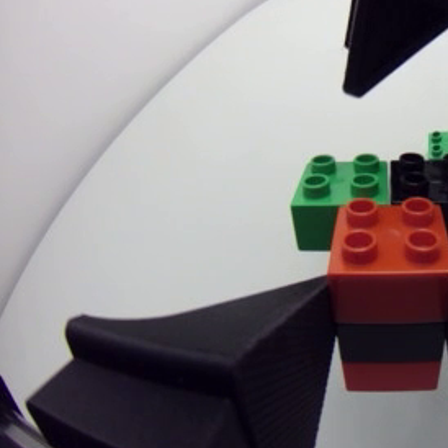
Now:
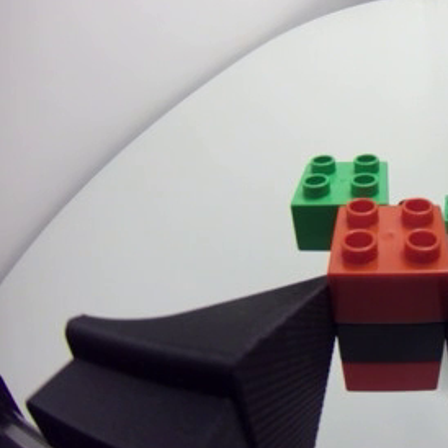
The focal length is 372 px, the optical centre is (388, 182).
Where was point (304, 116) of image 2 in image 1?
[283, 79]
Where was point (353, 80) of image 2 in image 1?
[330, 38]
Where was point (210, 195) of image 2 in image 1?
[196, 168]
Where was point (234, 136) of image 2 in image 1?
[216, 109]
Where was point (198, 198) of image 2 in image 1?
[185, 173]
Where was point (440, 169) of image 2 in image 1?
[421, 109]
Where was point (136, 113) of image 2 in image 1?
[120, 104]
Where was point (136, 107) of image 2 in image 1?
[120, 98]
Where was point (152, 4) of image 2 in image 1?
out of view
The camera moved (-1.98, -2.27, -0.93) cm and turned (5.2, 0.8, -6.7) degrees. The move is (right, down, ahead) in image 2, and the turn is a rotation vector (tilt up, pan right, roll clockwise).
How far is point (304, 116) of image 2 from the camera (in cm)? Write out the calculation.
Same point in image 1: (283, 79)
Lens distortion: too large to triangulate
Depth ≈ 49.7 cm
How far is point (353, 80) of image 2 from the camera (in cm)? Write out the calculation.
Same point in image 1: (330, 38)
Lens distortion: too large to triangulate
Depth ≈ 55.3 cm
